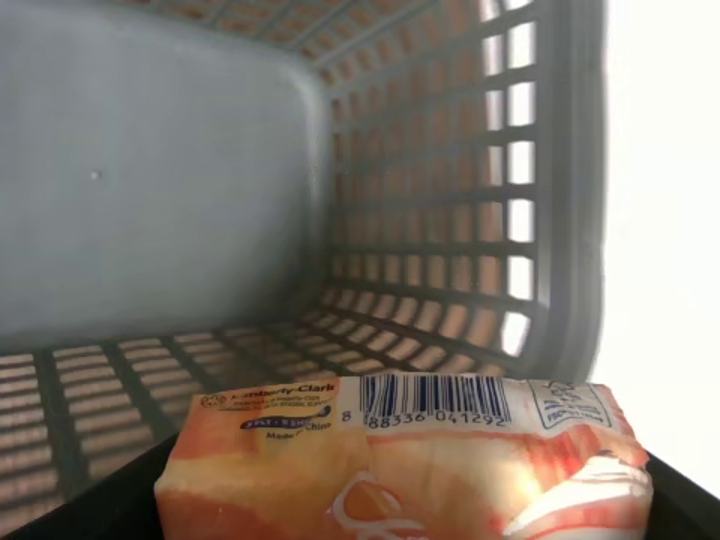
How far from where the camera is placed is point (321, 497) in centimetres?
6.8

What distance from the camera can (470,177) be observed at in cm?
32.3

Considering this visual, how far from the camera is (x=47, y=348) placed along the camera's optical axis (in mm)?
326

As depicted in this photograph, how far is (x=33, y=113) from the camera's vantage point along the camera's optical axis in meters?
0.33

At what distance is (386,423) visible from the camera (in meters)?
0.07

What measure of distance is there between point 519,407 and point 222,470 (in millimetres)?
46

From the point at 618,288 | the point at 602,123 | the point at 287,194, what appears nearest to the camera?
the point at 602,123

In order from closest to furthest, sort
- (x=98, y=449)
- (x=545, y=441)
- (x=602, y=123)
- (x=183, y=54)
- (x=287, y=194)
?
1. (x=545, y=441)
2. (x=98, y=449)
3. (x=602, y=123)
4. (x=183, y=54)
5. (x=287, y=194)

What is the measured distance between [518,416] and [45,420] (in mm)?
225

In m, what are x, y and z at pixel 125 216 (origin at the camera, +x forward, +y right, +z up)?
(0.357, -0.166, 0.038)

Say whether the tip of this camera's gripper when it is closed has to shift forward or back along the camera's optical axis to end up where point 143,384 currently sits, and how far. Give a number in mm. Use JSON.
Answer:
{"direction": "forward", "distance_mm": 179}

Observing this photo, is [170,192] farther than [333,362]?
Yes

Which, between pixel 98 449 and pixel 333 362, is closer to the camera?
pixel 98 449

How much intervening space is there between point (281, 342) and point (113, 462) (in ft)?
0.60

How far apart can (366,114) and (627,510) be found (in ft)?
1.23

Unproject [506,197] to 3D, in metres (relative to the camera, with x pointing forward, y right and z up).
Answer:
(0.302, 0.092, 0.046)

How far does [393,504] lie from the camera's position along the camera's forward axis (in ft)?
0.22

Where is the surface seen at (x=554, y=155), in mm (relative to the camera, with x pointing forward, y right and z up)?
(276, 113, 67)

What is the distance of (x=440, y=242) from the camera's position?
1.131ft

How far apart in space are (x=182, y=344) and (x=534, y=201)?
0.837ft

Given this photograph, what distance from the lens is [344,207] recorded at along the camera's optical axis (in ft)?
1.41

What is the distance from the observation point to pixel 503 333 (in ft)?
0.97

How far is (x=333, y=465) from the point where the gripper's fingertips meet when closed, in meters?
0.03

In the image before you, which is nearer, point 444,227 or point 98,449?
point 98,449

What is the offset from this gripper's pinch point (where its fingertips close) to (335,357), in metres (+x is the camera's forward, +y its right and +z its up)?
(0.246, -0.022, -0.027)

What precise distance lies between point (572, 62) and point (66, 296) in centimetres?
35.0

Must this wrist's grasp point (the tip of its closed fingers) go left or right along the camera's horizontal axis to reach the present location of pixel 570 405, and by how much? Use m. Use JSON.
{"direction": "right", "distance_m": 0.028}
